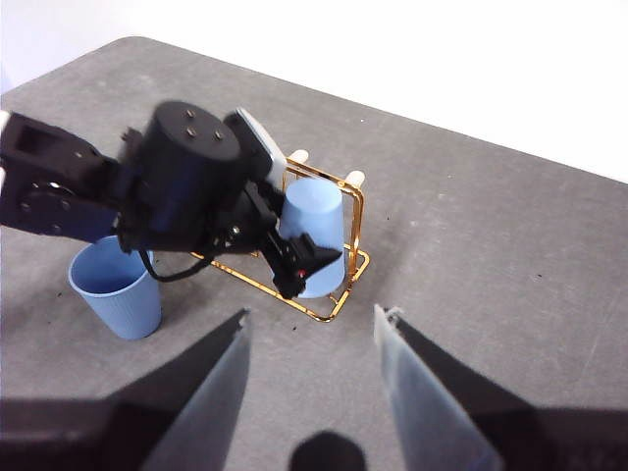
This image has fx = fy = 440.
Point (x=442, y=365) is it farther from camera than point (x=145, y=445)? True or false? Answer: True
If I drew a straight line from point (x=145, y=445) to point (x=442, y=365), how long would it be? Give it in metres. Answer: About 0.060 meters
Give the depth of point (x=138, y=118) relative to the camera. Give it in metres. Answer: About 0.813 meters
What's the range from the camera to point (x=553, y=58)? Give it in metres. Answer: About 0.684 meters
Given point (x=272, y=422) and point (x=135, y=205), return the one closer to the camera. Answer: Point (x=135, y=205)
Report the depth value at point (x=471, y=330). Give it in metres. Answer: About 0.547 meters
